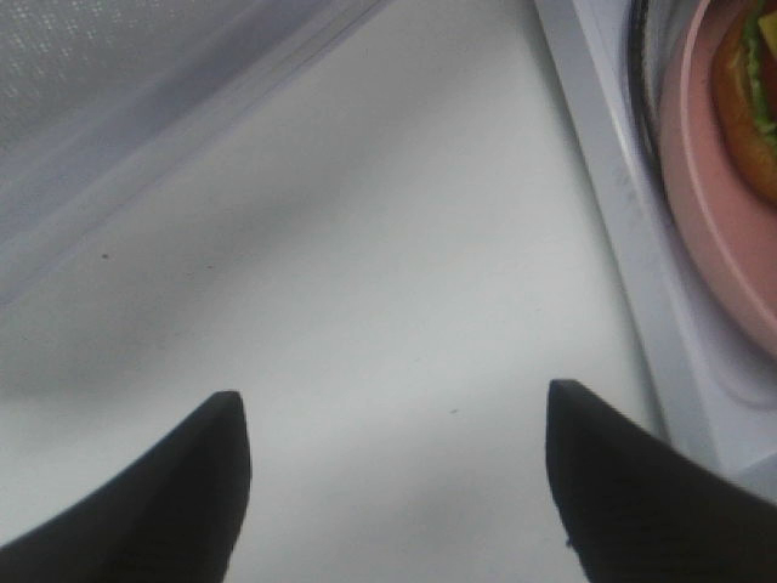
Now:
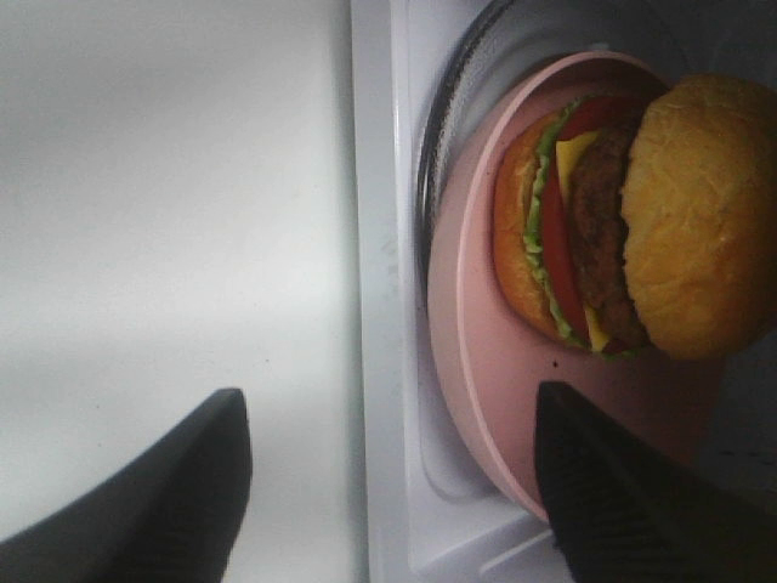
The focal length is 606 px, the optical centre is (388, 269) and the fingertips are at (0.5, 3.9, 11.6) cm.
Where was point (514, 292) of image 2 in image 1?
[763, 179]
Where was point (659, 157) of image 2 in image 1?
out of view
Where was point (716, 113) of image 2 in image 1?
out of view
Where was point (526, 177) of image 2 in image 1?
[740, 66]
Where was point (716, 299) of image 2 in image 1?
out of view
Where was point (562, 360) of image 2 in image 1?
out of view
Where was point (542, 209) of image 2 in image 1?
[763, 87]
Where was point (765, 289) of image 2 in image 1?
out of view
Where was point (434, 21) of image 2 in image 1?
out of view
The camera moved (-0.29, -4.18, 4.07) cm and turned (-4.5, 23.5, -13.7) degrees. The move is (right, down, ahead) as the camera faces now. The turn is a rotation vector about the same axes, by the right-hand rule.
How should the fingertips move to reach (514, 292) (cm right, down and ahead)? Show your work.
Match in image 1: (763, 179)
Lens distortion: small
With the camera's turn undone = (763, 179) rotated by (4.5, -23.5, 13.7) degrees = (493, 198)
Parallax in y = 198 - 292 = -94 px
Pixels from centre = 198 - 269 = -71 px
Depth = (focal length × move down - pixels from centre × move ahead) / parallax = (606 × (-4.18) - (-71) × 4.07) / (-94) = (-2533.08 - (-288.97)) / (-94) = -2244.11 / (-94) = 23.9 cm
Right of the camera = (x - centre x) × depth / focal length = (514 - 388) × 23.9 / 606 = 5.0 cm
Down from the camera = (y - centre y) × depth / focal length = (292 - 269) × 23.9 / 606 = 0.9 cm
Offset = (right, down, depth) - fingertips = (5.0, 0.9, 23.9) - (0.5, 3.9, 11.6) = (4.5, -3.0, 12.3) cm
Between the fingers? no
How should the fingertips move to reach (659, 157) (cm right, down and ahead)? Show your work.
Match in image 1: out of view, so can't triangulate
Estimated depth ≈ 19.2 cm
Right of the camera = (x - centre x) × depth / focal length = (659 - 388) × 19.2 / 606 = 8.6 cm
Down from the camera = (y - centre y) × depth / focal length = (157 - 269) × 19.2 / 606 = -3.5 cm
Offset = (right, down, depth) - fingertips = (8.6, -3.5, 19.2) - (0.5, 3.9, 11.6) = (8.1, -7.4, 7.6) cm
Between the fingers? no
